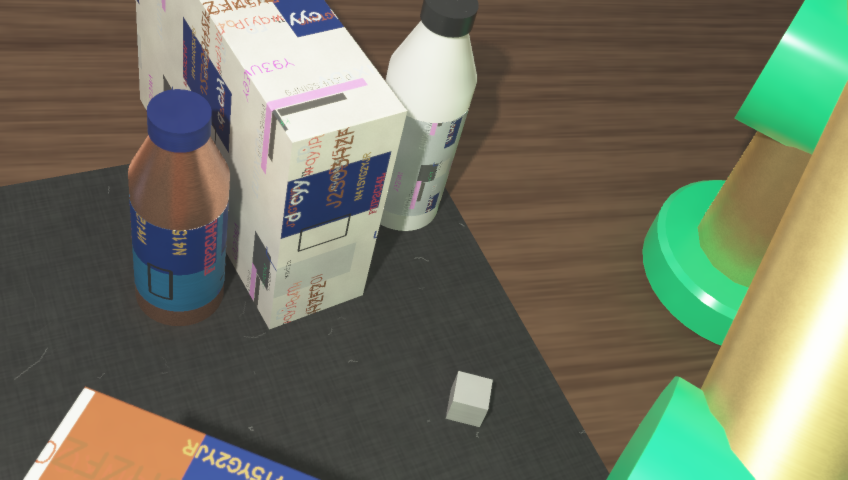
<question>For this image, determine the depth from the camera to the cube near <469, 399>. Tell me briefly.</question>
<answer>That's 54.2 cm.</answer>
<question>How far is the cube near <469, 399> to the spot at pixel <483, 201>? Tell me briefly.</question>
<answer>I get 17.1 cm.</answer>
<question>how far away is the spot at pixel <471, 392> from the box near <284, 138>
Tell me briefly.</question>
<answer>It comes to 18.4 cm.</answer>
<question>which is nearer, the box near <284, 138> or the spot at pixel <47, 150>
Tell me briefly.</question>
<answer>It looks like the box near <284, 138> is nearer.</answer>
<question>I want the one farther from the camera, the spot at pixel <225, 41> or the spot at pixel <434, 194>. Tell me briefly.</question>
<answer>The spot at pixel <434, 194>.</answer>
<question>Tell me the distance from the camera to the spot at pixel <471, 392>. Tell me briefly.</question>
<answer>I'd say 54.5 cm.</answer>
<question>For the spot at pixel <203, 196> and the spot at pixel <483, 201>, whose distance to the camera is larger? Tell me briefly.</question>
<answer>The spot at pixel <483, 201> is further.</answer>
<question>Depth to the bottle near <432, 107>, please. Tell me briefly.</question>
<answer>The camera is 55.2 cm from the bottle near <432, 107>.</answer>
